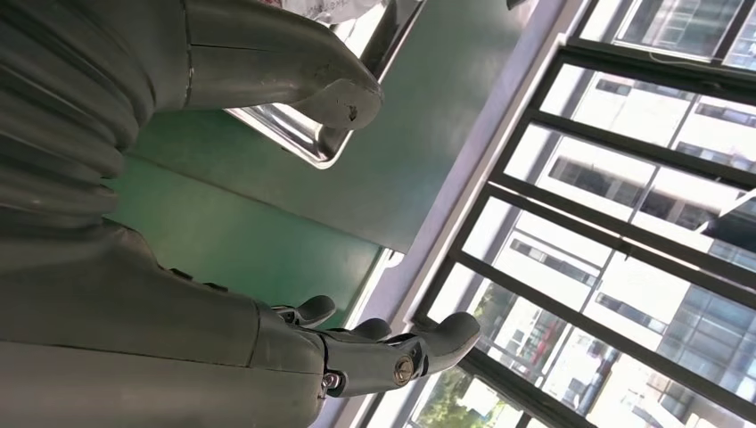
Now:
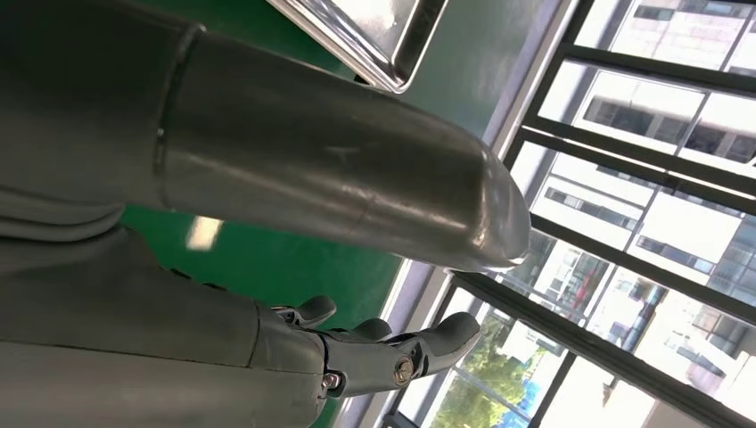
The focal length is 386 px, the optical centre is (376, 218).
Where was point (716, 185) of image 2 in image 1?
[664, 254]
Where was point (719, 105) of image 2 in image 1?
[668, 177]
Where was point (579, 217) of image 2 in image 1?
[542, 270]
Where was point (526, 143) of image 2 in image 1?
[491, 198]
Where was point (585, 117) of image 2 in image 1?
[550, 175]
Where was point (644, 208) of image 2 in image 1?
[601, 268]
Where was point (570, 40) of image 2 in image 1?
[536, 106]
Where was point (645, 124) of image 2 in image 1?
[605, 186]
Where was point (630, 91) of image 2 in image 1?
[592, 156]
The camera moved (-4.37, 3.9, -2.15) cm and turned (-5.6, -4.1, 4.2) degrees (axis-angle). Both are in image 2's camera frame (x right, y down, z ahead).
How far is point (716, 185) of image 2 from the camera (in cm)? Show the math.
Same point in image 1: (664, 254)
Lens distortion: small
Without the rotation = (664, 254) rotated by (5.6, 4.1, -4.2) degrees = (710, 194)
Disparity in y = 194 - 185 = 9 px, too small to triangulate
Depth ~ 206.5 cm
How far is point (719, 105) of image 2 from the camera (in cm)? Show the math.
Same point in image 1: (668, 177)
Lens distortion: small
Without the rotation = (668, 177) rotated by (5.6, 4.1, -4.2) degrees = (715, 110)
Disparity in y = 110 - 105 = 5 px, too small to triangulate
Depth ~ 209.5 cm
